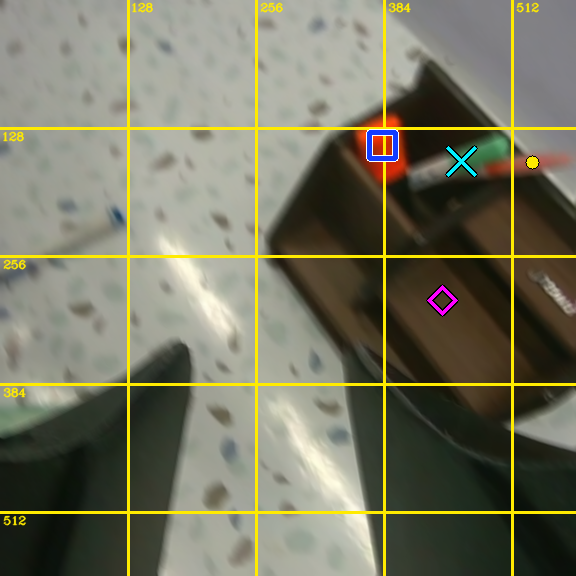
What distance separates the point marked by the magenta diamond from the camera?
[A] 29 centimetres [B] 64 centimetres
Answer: [A] 29 centimetres
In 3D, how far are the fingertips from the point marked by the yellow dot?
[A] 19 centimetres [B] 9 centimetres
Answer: [A] 19 centimetres
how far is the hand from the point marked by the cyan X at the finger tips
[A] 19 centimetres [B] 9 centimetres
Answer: [A] 19 centimetres
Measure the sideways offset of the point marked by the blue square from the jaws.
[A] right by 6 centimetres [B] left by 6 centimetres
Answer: [A] right by 6 centimetres
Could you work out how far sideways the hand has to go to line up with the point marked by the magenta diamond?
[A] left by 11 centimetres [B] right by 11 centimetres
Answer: [B] right by 11 centimetres
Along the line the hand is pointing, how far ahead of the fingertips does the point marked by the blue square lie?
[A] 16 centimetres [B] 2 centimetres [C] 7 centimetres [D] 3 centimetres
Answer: [A] 16 centimetres
